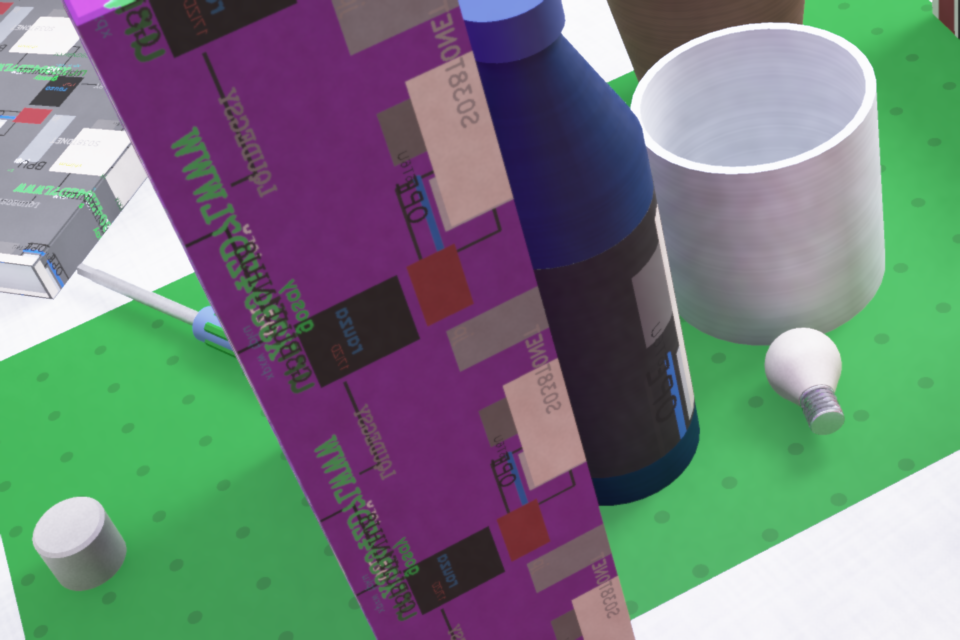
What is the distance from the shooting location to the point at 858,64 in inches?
19.80

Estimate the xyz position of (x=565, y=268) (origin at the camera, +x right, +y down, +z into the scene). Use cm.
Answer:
(2.4, -1.4, 42.1)

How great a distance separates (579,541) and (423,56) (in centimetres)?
14.1

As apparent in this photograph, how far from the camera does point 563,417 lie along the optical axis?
12.79 inches

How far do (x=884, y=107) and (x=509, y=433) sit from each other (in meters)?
0.345

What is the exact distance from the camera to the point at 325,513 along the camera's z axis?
31.1 cm

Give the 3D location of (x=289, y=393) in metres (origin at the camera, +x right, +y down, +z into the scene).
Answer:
(-0.037, 0.014, 0.288)

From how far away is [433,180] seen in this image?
27.3 cm

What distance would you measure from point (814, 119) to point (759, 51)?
0.034m

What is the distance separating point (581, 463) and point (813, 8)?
0.391 metres

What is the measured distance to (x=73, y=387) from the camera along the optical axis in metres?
0.599

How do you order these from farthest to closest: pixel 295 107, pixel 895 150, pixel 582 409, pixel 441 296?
pixel 895 150
pixel 582 409
pixel 441 296
pixel 295 107

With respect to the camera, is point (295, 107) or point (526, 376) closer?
point (295, 107)

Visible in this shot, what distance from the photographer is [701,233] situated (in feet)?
1.648

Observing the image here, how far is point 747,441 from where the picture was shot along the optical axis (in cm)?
50.2

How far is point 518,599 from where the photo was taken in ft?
1.167

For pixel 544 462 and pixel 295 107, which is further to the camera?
pixel 544 462
